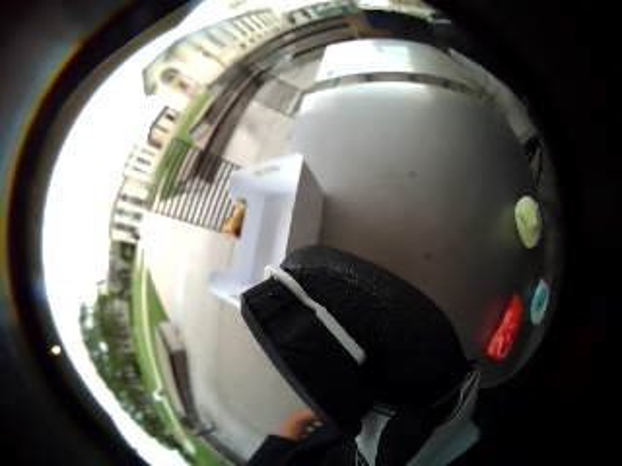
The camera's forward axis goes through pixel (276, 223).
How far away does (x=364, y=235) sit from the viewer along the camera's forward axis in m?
0.32

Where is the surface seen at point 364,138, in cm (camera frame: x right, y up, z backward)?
(26.2, 25.3, -37.2)

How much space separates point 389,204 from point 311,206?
0.19 m

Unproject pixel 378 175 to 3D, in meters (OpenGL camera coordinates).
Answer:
(0.261, 0.122, -0.332)

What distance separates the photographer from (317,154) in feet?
1.50

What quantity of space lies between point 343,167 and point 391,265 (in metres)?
0.29

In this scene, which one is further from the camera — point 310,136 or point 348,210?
point 310,136

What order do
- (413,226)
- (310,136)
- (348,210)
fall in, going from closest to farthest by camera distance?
(413,226) < (348,210) < (310,136)

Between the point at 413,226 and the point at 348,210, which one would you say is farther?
the point at 348,210

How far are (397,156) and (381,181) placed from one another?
0.296ft

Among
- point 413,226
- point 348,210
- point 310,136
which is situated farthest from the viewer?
point 310,136

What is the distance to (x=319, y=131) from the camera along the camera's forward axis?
47.7cm

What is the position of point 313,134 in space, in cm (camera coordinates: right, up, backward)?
(13.5, 32.0, -48.9)

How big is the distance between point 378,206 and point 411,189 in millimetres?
96

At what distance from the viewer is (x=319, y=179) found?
432mm

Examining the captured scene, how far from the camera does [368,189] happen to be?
0.34 m

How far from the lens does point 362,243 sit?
1.054ft

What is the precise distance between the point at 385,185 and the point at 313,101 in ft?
1.65

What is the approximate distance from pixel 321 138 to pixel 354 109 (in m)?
0.17

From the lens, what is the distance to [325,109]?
48.7cm

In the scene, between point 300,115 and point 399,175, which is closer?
point 399,175

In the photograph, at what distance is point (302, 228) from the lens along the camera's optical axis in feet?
1.04

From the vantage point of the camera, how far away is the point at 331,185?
0.41m
